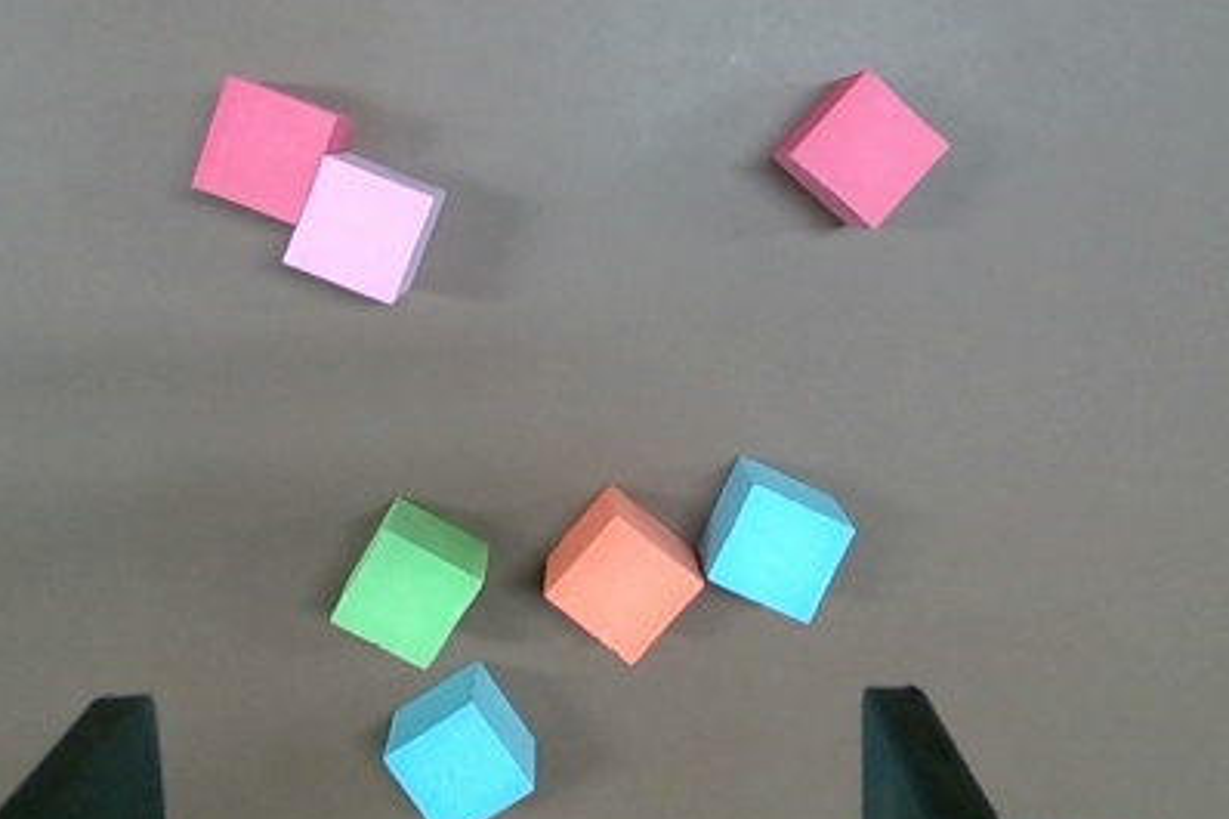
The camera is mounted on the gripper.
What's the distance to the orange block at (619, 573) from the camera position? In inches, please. about 24.9in
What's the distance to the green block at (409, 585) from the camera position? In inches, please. about 24.8in
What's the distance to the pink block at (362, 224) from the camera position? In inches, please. about 23.6in
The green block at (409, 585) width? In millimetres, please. about 60mm
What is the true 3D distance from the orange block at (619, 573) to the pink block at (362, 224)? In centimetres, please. about 22.6cm
